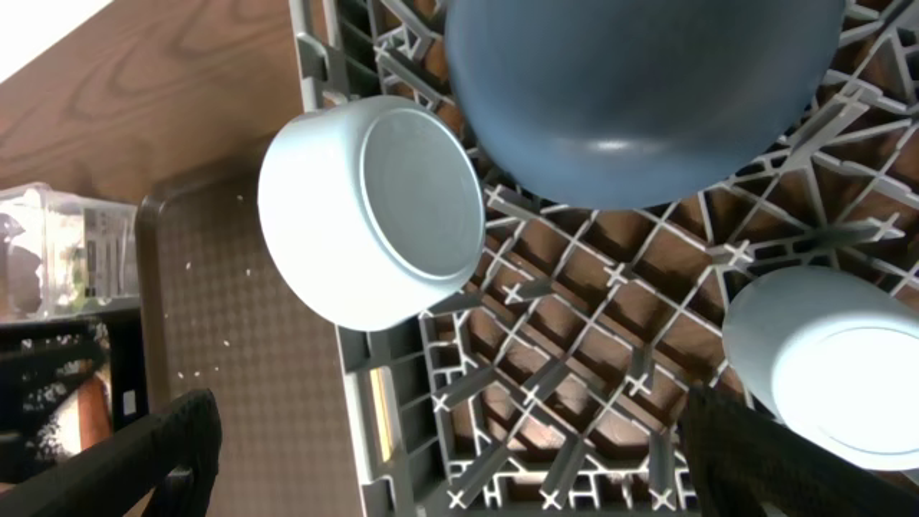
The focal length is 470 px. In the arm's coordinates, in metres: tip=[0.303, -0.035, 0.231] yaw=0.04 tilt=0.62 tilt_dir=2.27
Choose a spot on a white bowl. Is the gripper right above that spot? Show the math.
White bowl: pixel (371, 213)
Where the gripper would land: (597, 326)
Offset right in the image ≈ -0.064 m
Offset up in the image ≈ 0.057 m
Image right, in the arm's axes = (cos(yaw), sin(yaw)) = (cos(0.04), sin(0.04)) = (0.999, 0.040)
Image up, in the arm's axes = (-sin(yaw), cos(yaw)) = (-0.040, 0.999)
Move = offset right · image right + offset up · image up = -0.064 · (0.999, 0.040) + 0.057 · (-0.040, 0.999) = (-0.066, 0.054) m
Target = tip + move = (0.303, -0.035) + (-0.066, 0.054) = (0.237, 0.019) m
Length of the move = √((-0.066)² + 0.054²) = 0.085 m
Lined up (within 0.02 m)? 0.085 ≥ 0.02, so no
